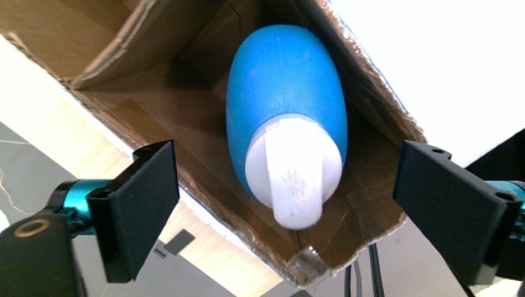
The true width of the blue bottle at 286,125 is 51 mm.
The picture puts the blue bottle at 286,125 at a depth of 86 mm.
